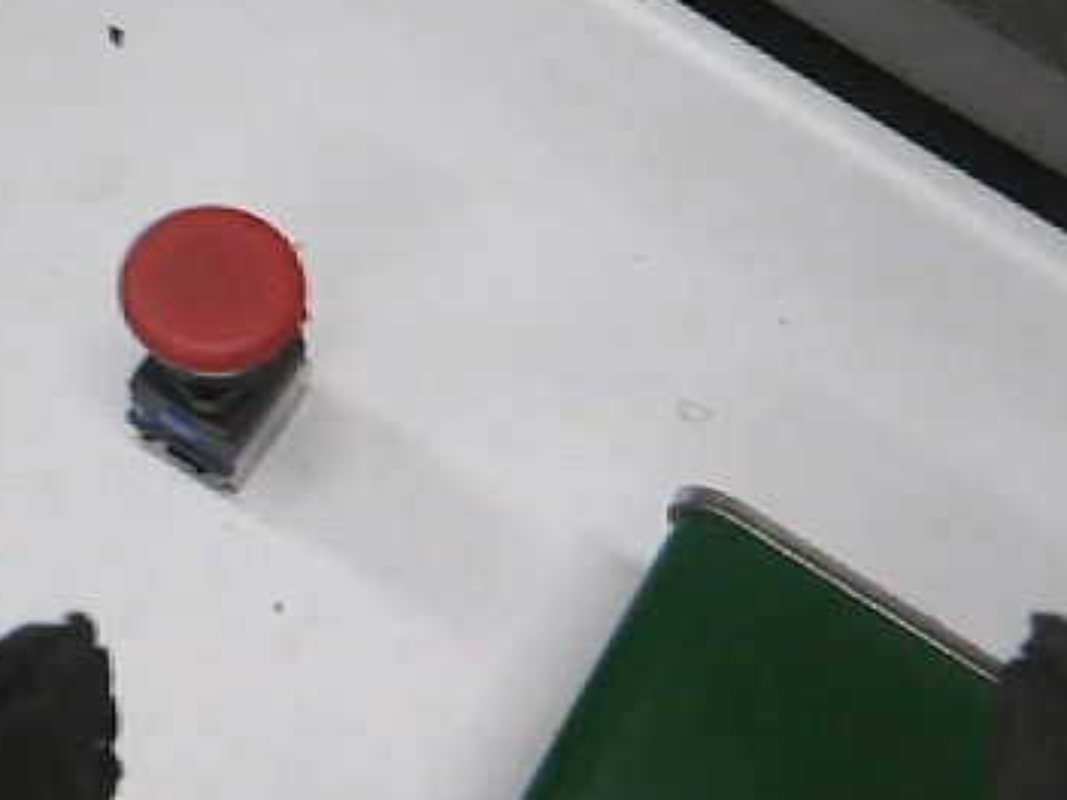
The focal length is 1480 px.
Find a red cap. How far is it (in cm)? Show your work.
Location: (213, 280)
Edges: (122, 290), (304, 290)
Span in pixels = 304 - 122 = 182 px
Physical span: about 3.6 cm
Distance from the camera = focal length * physical span / span in pixels = 1480 * 3.6 / 182 = 29.3 cm
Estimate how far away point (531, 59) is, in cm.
43.1
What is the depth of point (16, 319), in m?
0.374
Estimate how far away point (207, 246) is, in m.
0.311
